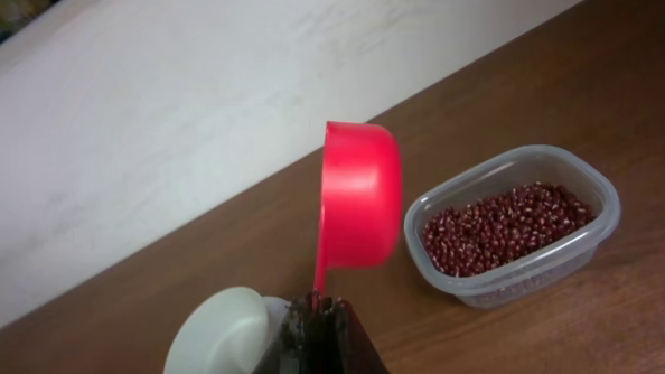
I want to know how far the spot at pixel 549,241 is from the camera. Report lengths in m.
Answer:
Approximately 0.300 meters.
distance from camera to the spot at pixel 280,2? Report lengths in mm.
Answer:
530 millimeters or so.
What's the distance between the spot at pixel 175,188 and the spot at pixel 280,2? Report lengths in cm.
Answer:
37.6 centimeters or so.
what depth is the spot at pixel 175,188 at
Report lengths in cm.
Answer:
That's 67.0 centimeters.
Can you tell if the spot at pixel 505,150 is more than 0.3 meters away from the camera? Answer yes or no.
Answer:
Yes.
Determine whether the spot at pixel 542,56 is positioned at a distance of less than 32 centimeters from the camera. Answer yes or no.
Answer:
No.
